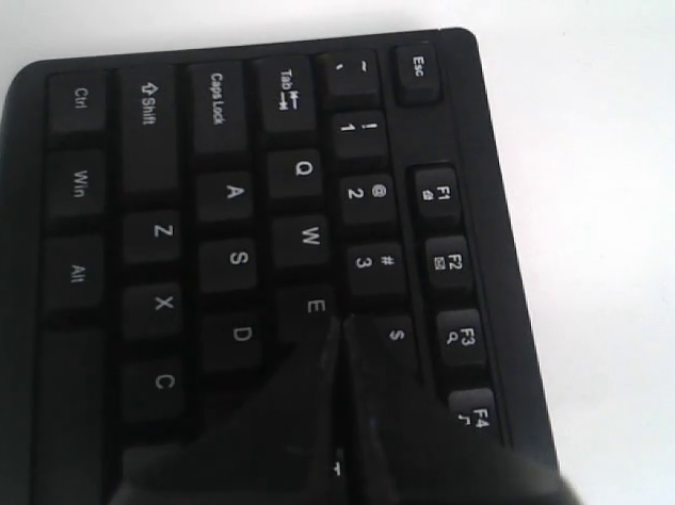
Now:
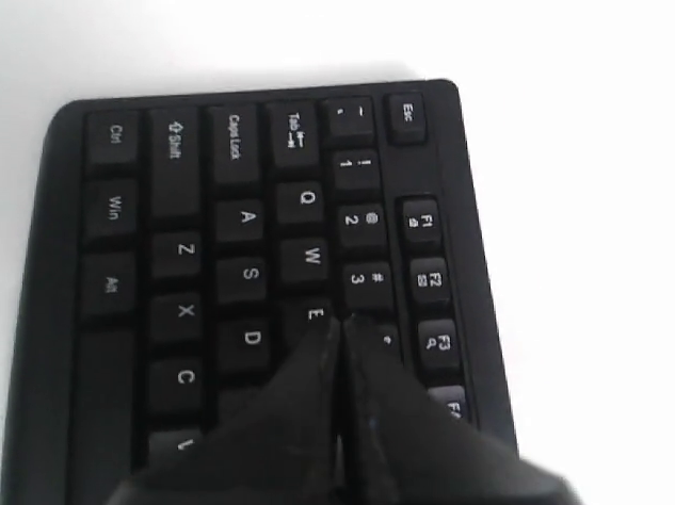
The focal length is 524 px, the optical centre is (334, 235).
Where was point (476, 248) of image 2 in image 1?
[502, 224]
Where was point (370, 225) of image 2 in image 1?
[377, 199]
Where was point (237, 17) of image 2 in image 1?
out of view
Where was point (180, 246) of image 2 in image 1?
[157, 227]
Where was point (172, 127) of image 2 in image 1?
[145, 88]
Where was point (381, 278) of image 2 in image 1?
[391, 261]
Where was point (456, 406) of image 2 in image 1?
[484, 413]
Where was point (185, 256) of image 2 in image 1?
[162, 238]
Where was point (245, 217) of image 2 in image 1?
[232, 193]
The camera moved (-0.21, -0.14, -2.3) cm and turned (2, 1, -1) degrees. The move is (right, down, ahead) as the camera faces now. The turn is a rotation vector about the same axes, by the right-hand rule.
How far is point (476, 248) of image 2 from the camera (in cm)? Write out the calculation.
Match in image 1: (502, 224)
Lens distortion: small
Without the rotation = (502, 224) rotated by (-2, -1, 1) degrees = (492, 245)
Shift in x = 492 - 476 = 16 px
Pixels from centre = 492 - 334 = 158 px
Depth = (focal length * move right - pixels from centre * move ahead) / shift = (524 * (-0.21) - 158 * (-2.3)) / 16 = (-110.04 - (-363.4)) / 16 = 253.36 / 16 = 15.8 cm
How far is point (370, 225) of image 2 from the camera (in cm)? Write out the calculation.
Match in image 1: (377, 199)
Lens distortion: small
Without the rotation = (377, 199) rotated by (-2, -1, 1) degrees = (368, 218)
Shift in y = 218 - 225 = -7 px, too small to triangulate
Depth: about 16.2 cm
